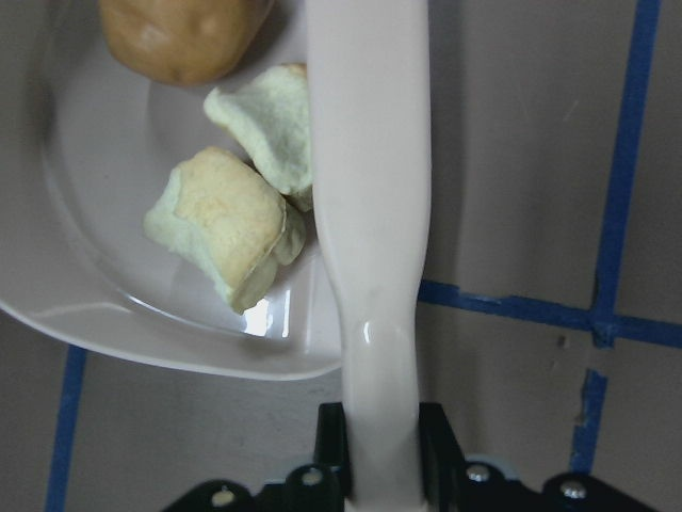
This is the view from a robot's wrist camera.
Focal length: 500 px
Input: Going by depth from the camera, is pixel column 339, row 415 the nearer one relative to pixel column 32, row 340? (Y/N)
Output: Y
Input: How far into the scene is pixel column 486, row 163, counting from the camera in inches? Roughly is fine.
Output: 9 inches
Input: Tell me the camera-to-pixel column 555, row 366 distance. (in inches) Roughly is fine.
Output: 9 inches
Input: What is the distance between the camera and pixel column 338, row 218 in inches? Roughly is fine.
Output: 6 inches
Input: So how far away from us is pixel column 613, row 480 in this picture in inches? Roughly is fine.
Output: 9 inches
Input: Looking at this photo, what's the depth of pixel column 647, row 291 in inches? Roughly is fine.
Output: 9 inches
